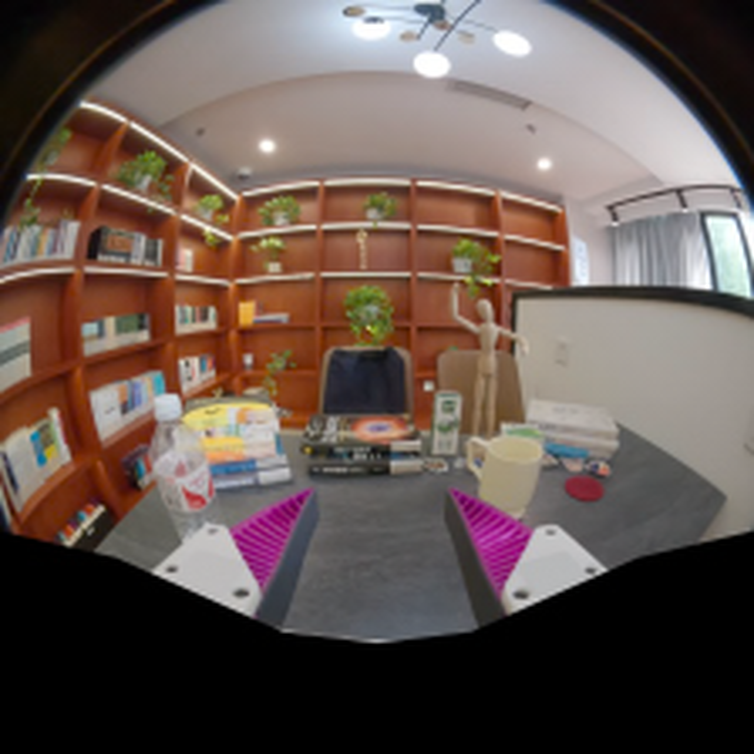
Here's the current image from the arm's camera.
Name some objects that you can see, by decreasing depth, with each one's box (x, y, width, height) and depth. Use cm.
- green potted plant: [263, 350, 33, 47], 257.8 cm
- wooden bookshelf: [0, 101, 569, 441], 235.2 cm
- green potted plant: [343, 286, 51, 61], 234.3 cm
- green potted plant: [451, 239, 51, 61], 226.6 cm
- green potted plant: [249, 236, 37, 37], 225.1 cm
- green potted plant: [364, 192, 33, 34], 219.8 cm
- green potted plant: [259, 195, 41, 31], 217.0 cm
- green potted plant: [195, 195, 27, 27], 179.7 cm
- chair: [320, 347, 94, 70], 119.9 cm
- chair: [438, 350, 87, 84], 119.8 cm
- book: [300, 414, 121, 40], 62.2 cm
- green white box: [431, 390, 30, 64], 59.3 cm
- book: [525, 401, 94, 40], 57.4 cm
- wooden mannequin figure: [451, 283, 77, 155], 54.6 cm
- red round coaster: [566, 475, 37, 27], 41.7 cm
- cream mug: [468, 438, 74, 80], 35.7 cm
- clear plastic bottle: [148, 394, 78, 148], 23.5 cm

